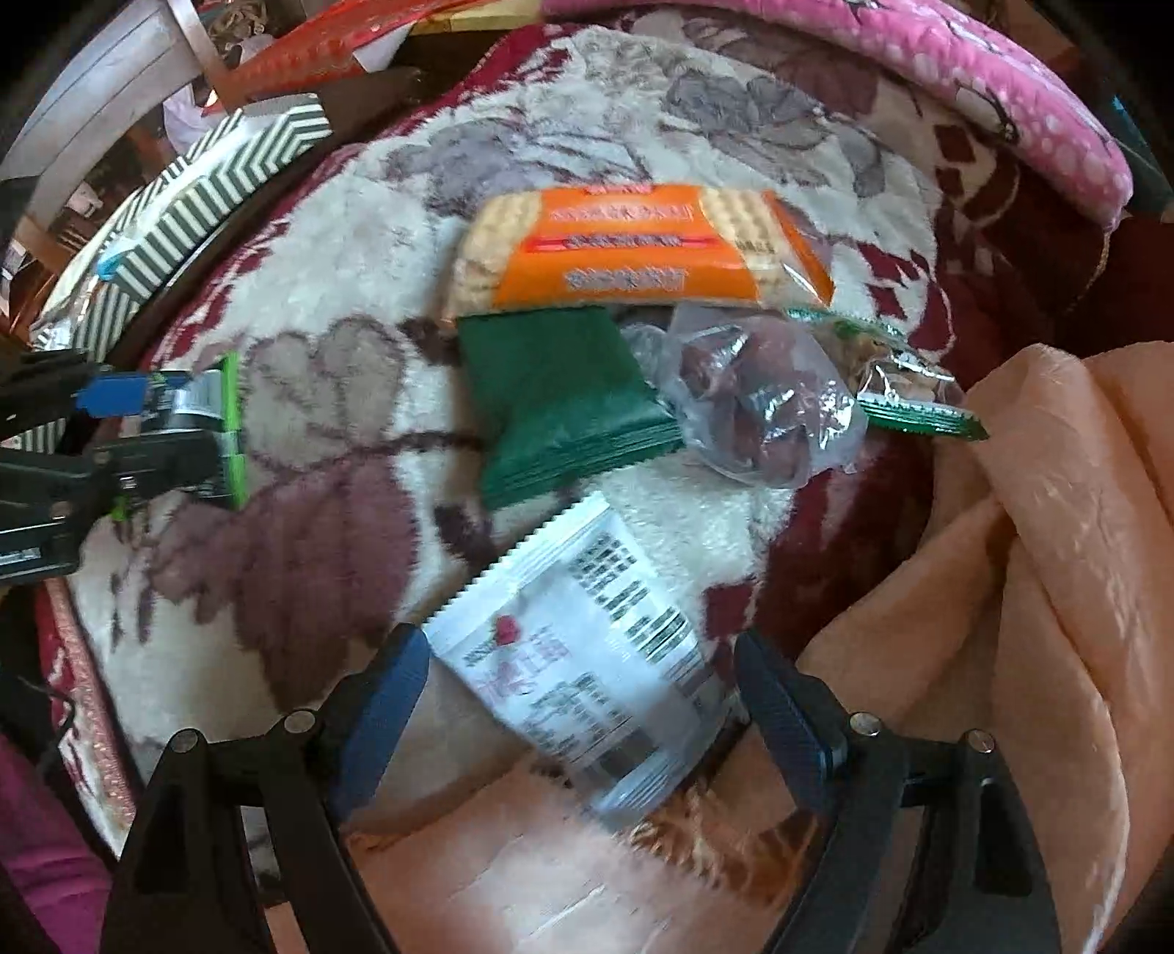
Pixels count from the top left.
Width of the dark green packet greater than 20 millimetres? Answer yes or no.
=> Yes.
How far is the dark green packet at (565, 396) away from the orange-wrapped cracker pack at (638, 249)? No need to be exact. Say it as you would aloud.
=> Fifty millimetres.
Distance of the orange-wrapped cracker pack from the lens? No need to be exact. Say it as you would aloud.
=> One hundred fifteen millimetres.
